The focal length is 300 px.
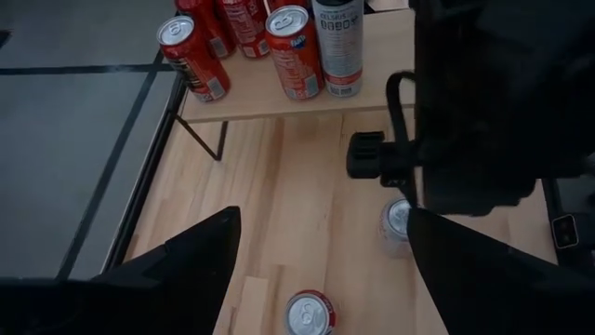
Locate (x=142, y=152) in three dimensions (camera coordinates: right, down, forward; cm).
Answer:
(-91.3, -10.6, 174.6)

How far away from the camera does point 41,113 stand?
2055 mm

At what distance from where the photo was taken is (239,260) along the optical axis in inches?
20.70

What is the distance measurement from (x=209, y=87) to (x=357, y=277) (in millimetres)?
378

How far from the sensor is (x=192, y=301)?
0.069m

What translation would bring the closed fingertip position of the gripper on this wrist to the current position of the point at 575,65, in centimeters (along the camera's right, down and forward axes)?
(10.6, -6.3, 1.6)

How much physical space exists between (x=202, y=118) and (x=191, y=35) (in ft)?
0.436

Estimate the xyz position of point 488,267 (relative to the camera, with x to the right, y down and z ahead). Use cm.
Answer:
(4.3, 2.2, 6.8)

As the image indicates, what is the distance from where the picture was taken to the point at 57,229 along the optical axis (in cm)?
163.4

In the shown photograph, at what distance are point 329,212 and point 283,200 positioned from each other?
0.293 ft

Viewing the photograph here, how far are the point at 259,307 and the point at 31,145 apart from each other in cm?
226.4

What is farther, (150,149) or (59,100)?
(59,100)

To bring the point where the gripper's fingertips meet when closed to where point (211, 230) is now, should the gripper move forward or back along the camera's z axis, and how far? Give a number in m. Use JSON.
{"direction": "back", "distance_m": 0.027}

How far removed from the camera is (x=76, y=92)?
6.833 feet

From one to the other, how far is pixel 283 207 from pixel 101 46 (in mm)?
2466

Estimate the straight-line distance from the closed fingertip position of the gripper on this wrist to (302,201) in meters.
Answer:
0.441

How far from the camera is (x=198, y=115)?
49.5 centimetres

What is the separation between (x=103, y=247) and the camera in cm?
153.6

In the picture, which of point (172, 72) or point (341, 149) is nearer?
point (341, 149)

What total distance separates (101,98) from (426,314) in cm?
229.6

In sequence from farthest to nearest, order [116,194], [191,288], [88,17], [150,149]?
[88,17] > [116,194] > [150,149] > [191,288]

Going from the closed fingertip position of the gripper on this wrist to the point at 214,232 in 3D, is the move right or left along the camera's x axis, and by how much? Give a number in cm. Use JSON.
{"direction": "left", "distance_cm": 3.3}

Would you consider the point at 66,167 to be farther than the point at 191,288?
Yes

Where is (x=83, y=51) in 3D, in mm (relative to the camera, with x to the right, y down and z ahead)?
(-1650, -905, 2273)

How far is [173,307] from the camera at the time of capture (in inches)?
2.39

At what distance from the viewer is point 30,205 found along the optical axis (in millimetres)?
1739

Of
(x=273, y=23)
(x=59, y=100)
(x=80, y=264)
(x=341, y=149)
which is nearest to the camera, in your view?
(x=273, y=23)
